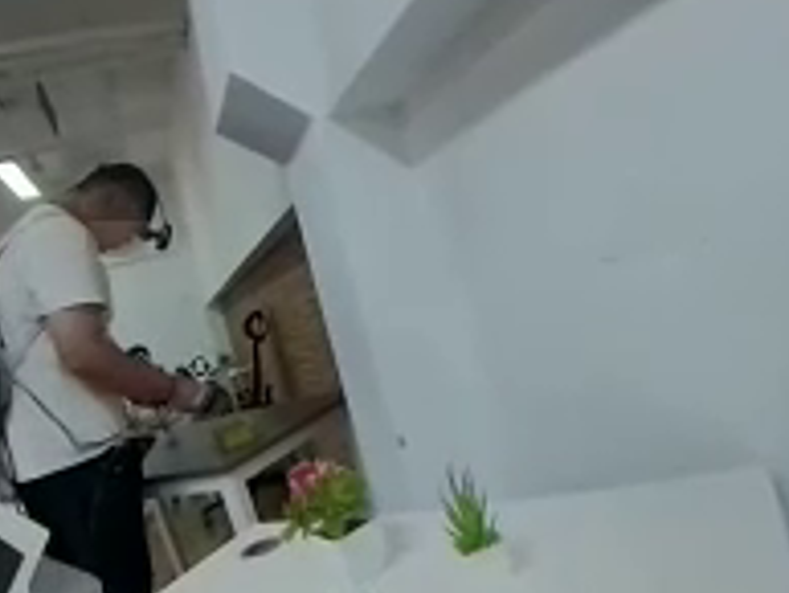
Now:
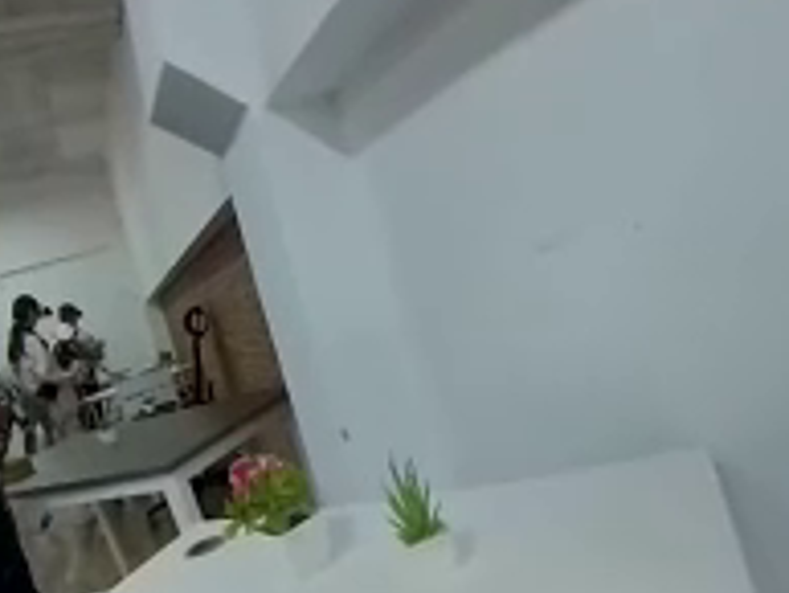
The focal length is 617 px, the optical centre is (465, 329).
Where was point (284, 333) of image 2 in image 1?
[343, 340]
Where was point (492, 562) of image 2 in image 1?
[547, 573]
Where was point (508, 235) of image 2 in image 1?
[569, 247]
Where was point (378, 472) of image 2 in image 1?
[435, 480]
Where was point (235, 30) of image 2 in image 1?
[299, 43]
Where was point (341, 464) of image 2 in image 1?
[398, 471]
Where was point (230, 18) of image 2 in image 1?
[295, 31]
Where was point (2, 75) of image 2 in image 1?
[70, 83]
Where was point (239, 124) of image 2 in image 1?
[302, 134]
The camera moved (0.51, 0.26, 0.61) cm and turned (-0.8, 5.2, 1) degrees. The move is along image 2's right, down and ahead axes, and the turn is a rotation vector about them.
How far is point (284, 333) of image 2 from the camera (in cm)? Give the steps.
In image 1: (343, 340)
Lens distortion: small
Without the rotation = (343, 340) rotated by (0.8, -5.2, -1) degrees = (284, 334)
Disparity in y = 334 - 333 = 1 px, too small to triangulate
Depth by eye ≈ 145.9 cm
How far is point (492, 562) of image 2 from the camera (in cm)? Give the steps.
In image 1: (547, 573)
Lens distortion: too large to triangulate
Depth by eye ≈ 61.4 cm
